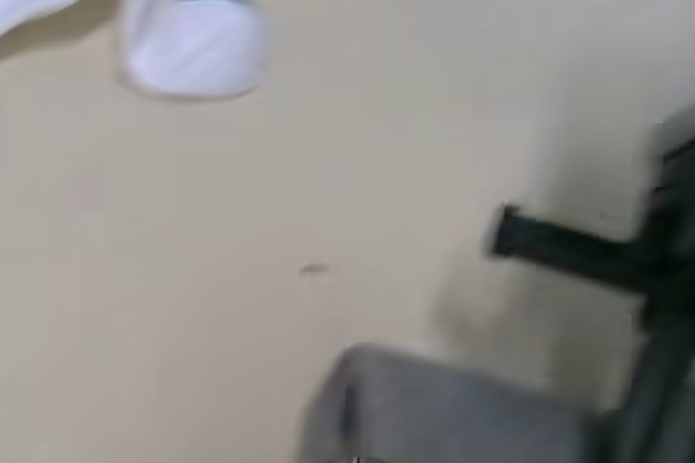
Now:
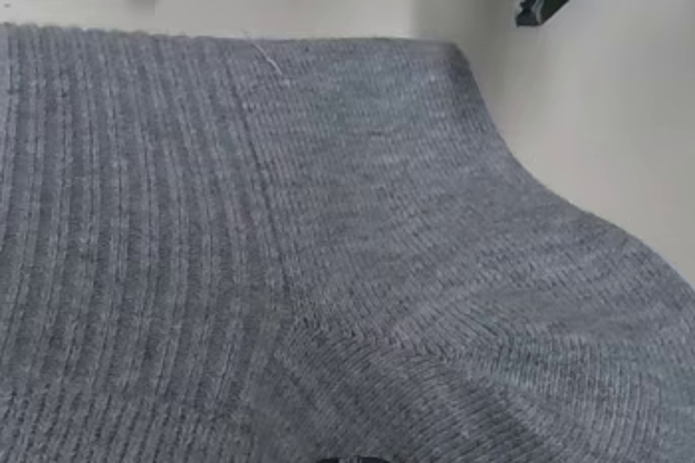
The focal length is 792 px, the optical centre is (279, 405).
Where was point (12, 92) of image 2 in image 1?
[344, 399]
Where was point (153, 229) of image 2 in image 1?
out of view
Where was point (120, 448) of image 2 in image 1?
out of view
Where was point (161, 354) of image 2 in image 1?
out of view
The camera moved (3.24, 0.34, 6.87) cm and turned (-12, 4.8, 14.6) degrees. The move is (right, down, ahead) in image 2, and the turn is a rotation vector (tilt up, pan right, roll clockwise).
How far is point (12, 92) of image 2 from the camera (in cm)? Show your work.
In image 1: (344, 399)
Lens distortion: small
With the camera's turn undone = (344, 399) rotated by (12, -4.8, -14.6) degrees = (254, 224)
Disparity in x = 254 - 12 = 242 px
Pixels from centre = 254 - 279 = -25 px
Depth = (focal length * move right - pixels from centre * move ahead) / disparity = (792 * 3.24 - (-25) * 6.87) / 242 = (2566.08 - (-171.75)) / 242 = 2737.83 / 242 = 11.3 cm
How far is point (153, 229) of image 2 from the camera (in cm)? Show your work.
In image 1: out of view, so can't triangulate
Estimated depth ≈ 10.4 cm
